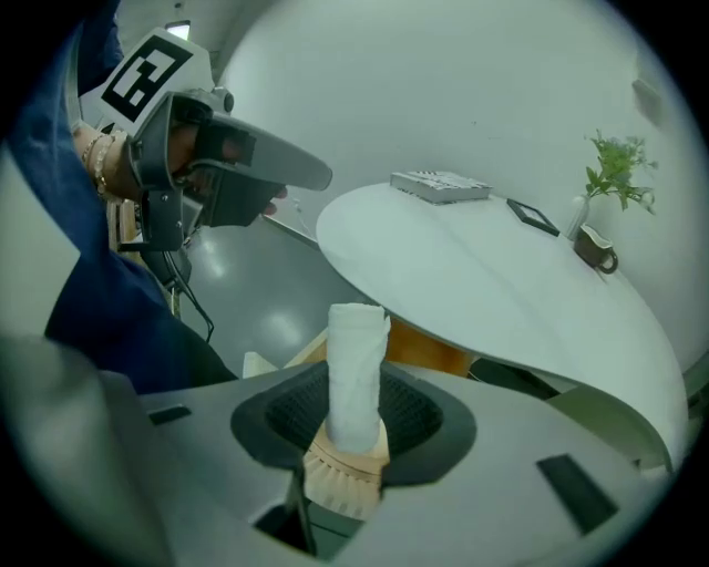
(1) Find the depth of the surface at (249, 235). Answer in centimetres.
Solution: ~193 cm
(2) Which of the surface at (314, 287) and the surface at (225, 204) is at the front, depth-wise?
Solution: the surface at (225, 204)
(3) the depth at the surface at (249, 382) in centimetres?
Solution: ~7 cm
